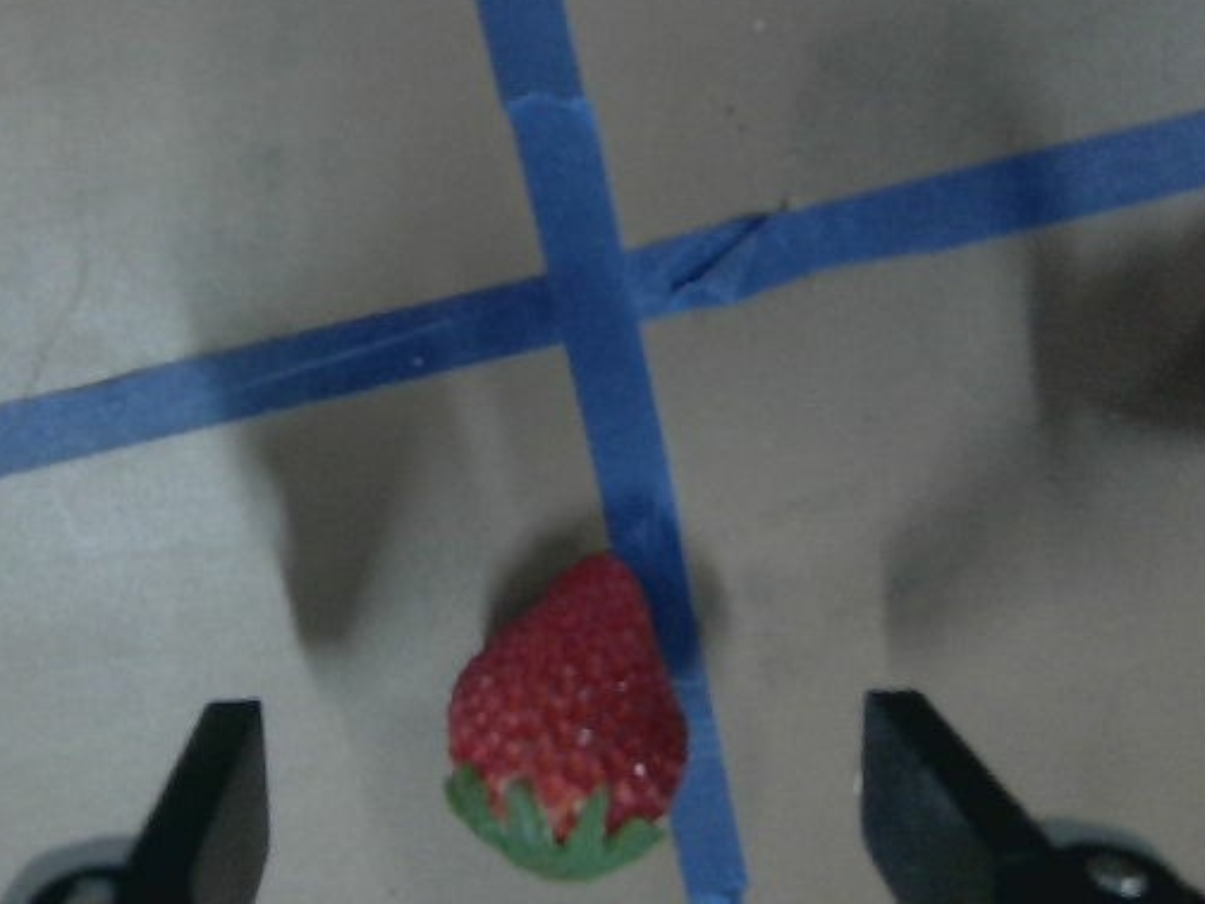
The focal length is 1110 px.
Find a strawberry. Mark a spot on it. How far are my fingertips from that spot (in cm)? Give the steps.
Where the fingertips would meet: at (558, 733), depth ≈ 16.0 cm
Strawberry: at (570, 737), depth ≈ 13.5 cm
Forward = object depth − fingertip depth = 13.5 − 16.0 = -2.5 cm
Right of the fingertips ≈ -0.1 cm
Down from the fingertips ≈ -0.9 cm
Total distance = √(forward² + right² + down²) = √((-2.5)² + (-0.1)² + (-0.9)²) = 2.7 cm
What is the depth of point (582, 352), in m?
0.146
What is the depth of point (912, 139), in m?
0.138
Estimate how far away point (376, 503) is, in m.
0.154
